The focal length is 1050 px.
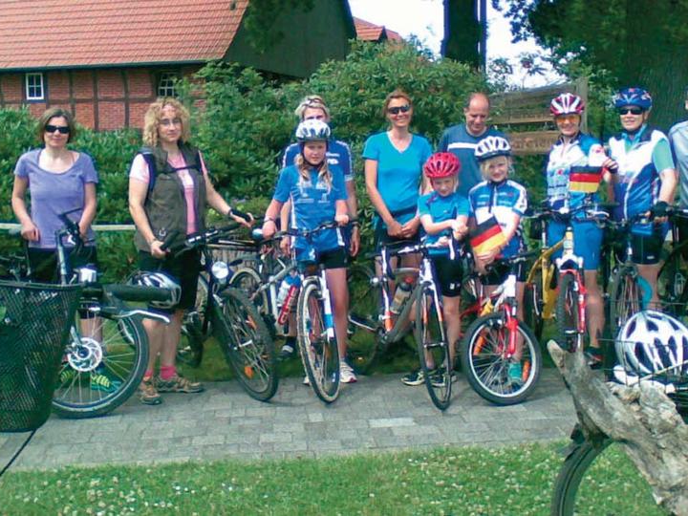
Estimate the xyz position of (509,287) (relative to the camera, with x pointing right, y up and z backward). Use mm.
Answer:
(1044, -183, -6608)

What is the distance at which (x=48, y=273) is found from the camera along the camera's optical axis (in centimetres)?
694

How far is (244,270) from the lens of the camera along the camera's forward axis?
7607mm

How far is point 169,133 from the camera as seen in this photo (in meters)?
6.80

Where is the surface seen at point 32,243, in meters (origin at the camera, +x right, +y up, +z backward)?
(-2.02, 0.10, -6.89)

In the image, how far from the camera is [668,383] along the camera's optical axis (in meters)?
3.42

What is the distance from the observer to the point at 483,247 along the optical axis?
22.3ft

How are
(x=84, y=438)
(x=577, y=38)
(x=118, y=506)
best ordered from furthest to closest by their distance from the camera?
(x=577, y=38) → (x=84, y=438) → (x=118, y=506)

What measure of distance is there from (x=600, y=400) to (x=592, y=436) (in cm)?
19

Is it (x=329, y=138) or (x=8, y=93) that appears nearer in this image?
(x=329, y=138)

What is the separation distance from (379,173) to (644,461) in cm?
475

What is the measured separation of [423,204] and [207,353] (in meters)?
2.44

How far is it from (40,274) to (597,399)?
15.8 ft

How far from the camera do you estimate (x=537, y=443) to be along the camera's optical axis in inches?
225

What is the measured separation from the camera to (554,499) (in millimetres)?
3573

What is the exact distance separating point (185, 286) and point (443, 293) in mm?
1715

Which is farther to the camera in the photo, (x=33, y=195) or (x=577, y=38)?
(x=577, y=38)

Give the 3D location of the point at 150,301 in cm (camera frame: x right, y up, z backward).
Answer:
(-67, -15, -369)

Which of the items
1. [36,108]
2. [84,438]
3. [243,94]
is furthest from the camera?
[36,108]

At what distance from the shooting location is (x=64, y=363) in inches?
244

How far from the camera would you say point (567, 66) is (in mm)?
10368

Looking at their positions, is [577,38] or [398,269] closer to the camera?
[398,269]

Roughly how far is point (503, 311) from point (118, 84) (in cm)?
2837
